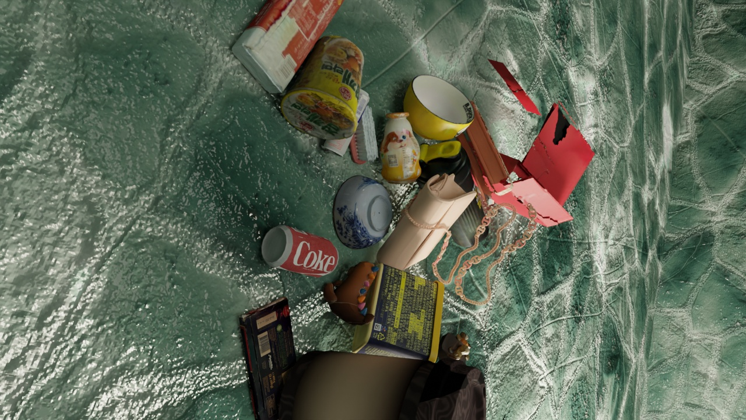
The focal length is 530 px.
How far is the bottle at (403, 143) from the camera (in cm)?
82.9
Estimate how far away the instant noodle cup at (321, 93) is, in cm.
69.0
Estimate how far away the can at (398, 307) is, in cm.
78.3
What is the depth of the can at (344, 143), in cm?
74.0
